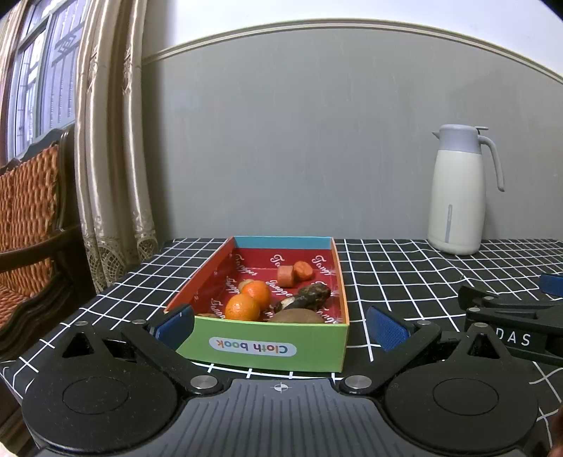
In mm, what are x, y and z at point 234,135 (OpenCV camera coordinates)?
(-113, -258, 592)

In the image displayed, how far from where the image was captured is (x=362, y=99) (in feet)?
1.68

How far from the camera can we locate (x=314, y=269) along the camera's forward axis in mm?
427

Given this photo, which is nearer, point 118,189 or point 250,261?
point 250,261

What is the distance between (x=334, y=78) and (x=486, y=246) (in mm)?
526

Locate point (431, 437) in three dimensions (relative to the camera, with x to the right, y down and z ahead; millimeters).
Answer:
(31, 40, 35)

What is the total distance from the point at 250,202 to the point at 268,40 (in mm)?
421

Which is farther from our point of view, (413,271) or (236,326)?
(413,271)

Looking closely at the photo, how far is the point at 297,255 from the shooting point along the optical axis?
16.74 inches

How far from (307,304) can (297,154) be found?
41.0 centimetres

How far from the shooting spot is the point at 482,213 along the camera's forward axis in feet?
1.37

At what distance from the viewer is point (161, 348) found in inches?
2.86

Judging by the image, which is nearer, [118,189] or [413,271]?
[413,271]

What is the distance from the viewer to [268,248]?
0.43 m

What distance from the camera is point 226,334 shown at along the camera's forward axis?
210 millimetres

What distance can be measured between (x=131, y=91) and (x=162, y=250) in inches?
16.68

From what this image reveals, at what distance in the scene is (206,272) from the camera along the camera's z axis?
320 mm

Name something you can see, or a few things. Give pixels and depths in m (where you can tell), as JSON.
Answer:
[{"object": "cream moulded rail", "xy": [316, 26], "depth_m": 0.468}, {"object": "grey-painted wall", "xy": [299, 140], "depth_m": 0.569}, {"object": "barred window", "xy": [38, 77]}]
